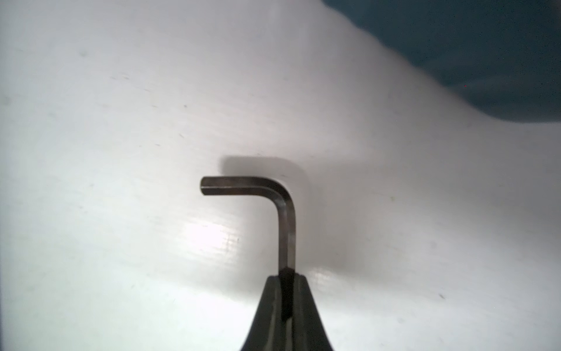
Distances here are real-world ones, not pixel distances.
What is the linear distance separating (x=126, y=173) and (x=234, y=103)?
6.5cm

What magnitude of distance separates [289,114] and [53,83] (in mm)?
115

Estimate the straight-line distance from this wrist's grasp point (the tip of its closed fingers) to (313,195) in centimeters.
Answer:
4.5

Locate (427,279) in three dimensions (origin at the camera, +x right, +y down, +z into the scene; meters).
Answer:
(0.083, 0.056, 0.112)

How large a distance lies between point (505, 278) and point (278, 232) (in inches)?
5.21

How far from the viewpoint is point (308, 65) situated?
3.78 inches

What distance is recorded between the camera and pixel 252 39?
0.309 feet

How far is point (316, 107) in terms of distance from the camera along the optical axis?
0.099 metres

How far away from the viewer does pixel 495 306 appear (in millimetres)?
114

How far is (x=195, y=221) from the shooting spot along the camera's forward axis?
0.105 metres

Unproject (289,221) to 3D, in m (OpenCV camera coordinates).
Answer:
(0.004, 0.022, 0.098)

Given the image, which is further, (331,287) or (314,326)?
(331,287)

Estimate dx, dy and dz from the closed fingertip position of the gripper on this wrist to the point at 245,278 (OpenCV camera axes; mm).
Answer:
(-21, 4, 17)

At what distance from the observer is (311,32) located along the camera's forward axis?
94mm

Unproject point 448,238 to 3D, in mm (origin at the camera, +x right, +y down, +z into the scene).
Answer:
(93, 33, 109)

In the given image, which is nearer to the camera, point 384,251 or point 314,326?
point 314,326

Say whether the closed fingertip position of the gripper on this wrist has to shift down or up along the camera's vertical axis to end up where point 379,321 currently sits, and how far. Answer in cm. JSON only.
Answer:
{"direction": "down", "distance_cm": 3.1}

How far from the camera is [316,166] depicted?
0.103 m

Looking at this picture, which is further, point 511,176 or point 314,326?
point 511,176

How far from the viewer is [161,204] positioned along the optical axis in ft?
0.339

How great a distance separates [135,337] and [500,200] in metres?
0.218

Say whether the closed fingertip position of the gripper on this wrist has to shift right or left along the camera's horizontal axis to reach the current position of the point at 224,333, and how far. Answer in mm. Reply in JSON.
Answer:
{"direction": "left", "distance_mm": 34}

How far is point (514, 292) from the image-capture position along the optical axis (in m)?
0.113

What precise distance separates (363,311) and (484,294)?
69 millimetres

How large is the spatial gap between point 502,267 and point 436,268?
37mm
